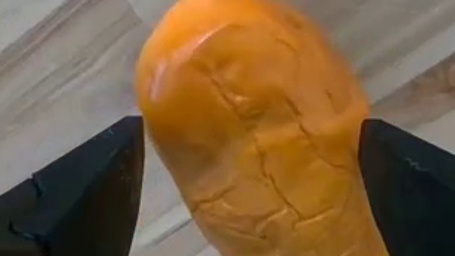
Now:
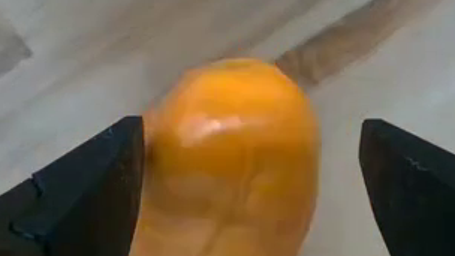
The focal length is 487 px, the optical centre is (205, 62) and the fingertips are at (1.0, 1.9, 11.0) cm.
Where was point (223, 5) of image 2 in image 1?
[365, 21]
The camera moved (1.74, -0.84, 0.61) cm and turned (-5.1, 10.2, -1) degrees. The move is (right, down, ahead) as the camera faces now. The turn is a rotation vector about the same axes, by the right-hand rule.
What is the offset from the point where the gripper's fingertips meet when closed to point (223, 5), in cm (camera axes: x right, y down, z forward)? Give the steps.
In image 1: (365, 21)
Lens distortion: small
Corrected for the turn = (365, 21) rotated by (5.1, -10.2, 1) degrees = (276, -19)
Disparity in x = 276 - 223 = 53 px
Pixels from centre = 276 - 205 = 71 px
Depth = (focal length * move right - pixels from centre * move ahead) / disparity = (487 * 1.74 - 71 * 0.61) / 53 = (847.38 - 43.31) / 53 = 804.07 / 53 = 15.2 cm
Right of the camera = (x - centre x) * depth / focal length = (223 - 205) * 15.2 / 487 = 0.6 cm
Down from the camera = (y - centre y) * depth / focal length = (5 - 62) * 15.2 / 487 = -1.8 cm
From the fingertips = (right, down, depth) - fingertips = (0.6, -1.8, 15.2) - (1.0, 1.9, 11.0) = (-0.4, -3.7, 4.2) cm
Between the fingers? no
